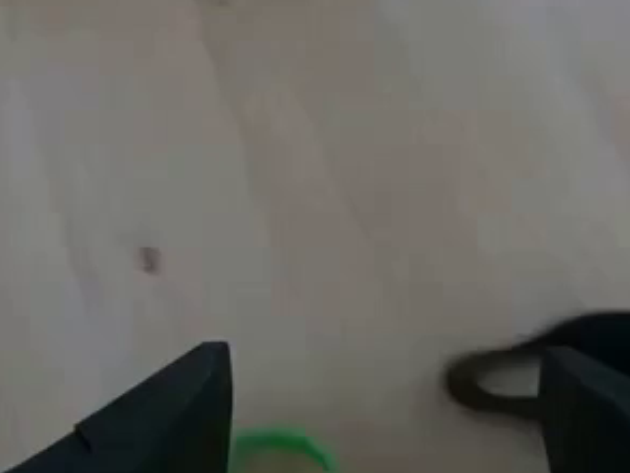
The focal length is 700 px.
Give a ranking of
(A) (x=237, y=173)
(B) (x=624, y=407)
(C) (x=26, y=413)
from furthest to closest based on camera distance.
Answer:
1. (A) (x=237, y=173)
2. (C) (x=26, y=413)
3. (B) (x=624, y=407)

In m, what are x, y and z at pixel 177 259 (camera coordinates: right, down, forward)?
(-0.030, 0.005, 0.155)

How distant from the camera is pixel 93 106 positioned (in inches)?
6.48

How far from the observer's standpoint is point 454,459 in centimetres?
14.7

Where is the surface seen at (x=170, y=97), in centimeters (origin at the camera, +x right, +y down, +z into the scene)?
(-3.4, -3.3, 16.8)

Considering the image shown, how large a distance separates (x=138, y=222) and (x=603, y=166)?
0.373 feet

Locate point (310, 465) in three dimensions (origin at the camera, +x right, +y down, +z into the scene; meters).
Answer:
(-0.001, 0.047, 0.143)

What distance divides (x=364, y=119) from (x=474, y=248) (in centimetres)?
4.1

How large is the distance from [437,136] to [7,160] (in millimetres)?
101

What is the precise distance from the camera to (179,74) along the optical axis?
0.170 m

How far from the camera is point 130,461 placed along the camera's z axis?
68 millimetres

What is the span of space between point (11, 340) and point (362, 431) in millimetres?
76

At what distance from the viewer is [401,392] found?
0.495 feet

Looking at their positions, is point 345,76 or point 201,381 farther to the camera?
point 345,76

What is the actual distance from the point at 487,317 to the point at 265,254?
0.171 ft

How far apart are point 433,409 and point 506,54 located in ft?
0.307

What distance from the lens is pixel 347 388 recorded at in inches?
5.90

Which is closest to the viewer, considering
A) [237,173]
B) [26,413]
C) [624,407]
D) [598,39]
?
[624,407]

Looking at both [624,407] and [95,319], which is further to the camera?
[95,319]

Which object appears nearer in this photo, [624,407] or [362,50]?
[624,407]

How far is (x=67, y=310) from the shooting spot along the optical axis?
148 millimetres

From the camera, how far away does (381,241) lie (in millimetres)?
162

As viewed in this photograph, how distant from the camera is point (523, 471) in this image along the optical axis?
14.8 centimetres
